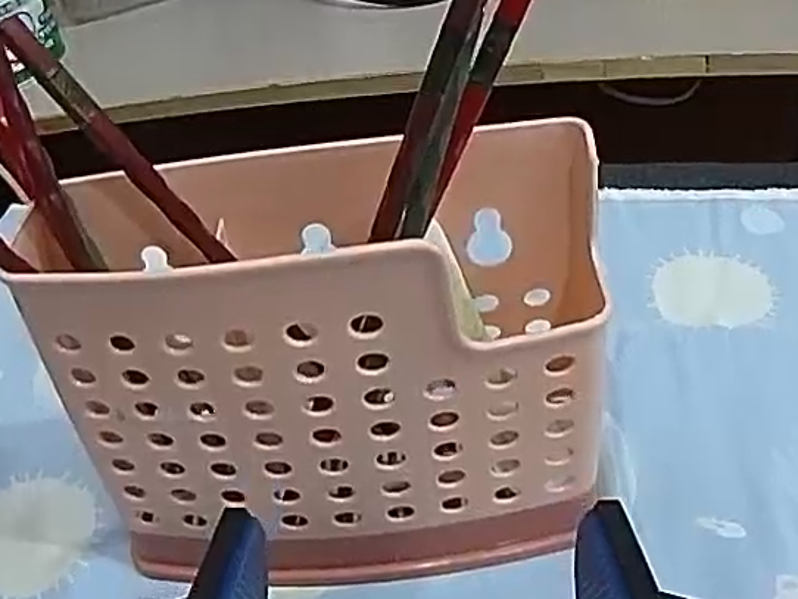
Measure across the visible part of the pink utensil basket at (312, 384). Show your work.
Actual size ~ 17.7 cm
Edge pixels: (59, 393), (605, 334)
Apparent size = sqrt((605 - 59)**2 + (393 - 334)**2) = 549 px
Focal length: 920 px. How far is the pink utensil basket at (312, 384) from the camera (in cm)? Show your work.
Distance = focal length * actual size / apparent size = 920 * 17.7 / 549 = 29.7 cm
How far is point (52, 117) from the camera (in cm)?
67.4
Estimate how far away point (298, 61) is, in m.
0.67
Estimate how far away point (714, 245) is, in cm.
46.1
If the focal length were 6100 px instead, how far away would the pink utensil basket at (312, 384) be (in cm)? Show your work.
Distance = focal length * actual size / apparent size = 6100 * 17.7 / 549 = 196.7 cm
